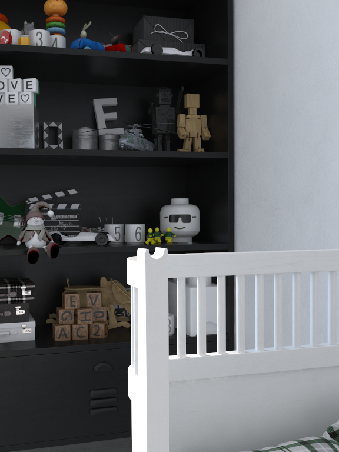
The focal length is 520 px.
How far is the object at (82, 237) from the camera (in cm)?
172.4
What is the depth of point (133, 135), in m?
1.744
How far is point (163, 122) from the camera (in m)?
1.837
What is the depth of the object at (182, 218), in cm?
185.4
